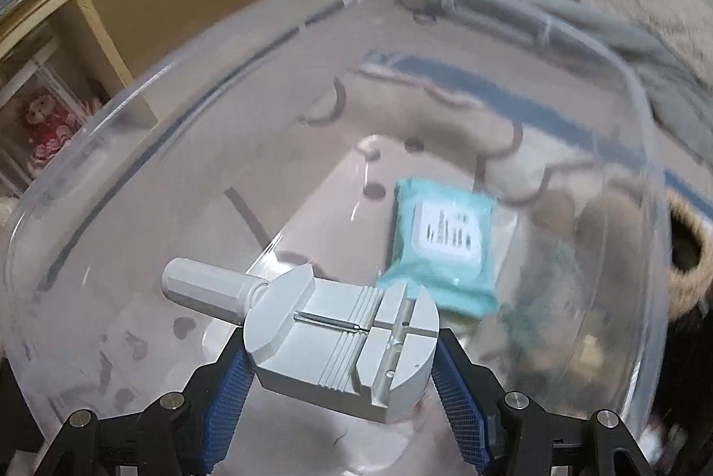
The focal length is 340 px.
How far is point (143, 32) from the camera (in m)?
0.49
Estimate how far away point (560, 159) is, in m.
0.34
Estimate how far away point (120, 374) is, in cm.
25.4
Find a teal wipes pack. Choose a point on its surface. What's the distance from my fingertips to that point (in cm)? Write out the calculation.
Where the fingertips would meet: at (347, 340), depth ≈ 12.9 cm
Teal wipes pack: at (443, 224), depth ≈ 28.8 cm
Forward = object depth − fingertip depth = 28.8 − 12.9 = 15.9 cm
Right of the fingertips ≈ 8.6 cm
Down from the fingertips ≈ -5.7 cm
Distance = √(forward² + right² + down²) = √(15.9² + 8.6² + (-5.7)²) = 19.0 cm
